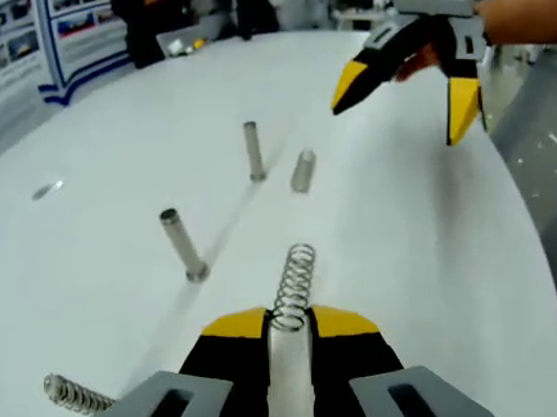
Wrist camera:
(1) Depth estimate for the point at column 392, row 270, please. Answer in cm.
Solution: 17.1 cm
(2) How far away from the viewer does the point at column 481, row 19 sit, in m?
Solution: 0.136 m
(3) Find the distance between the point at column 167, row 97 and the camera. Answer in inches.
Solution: 21.3 in
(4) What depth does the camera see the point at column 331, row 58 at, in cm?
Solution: 68.4 cm
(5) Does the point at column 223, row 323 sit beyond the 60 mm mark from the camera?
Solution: yep
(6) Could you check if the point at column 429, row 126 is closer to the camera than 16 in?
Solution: yep
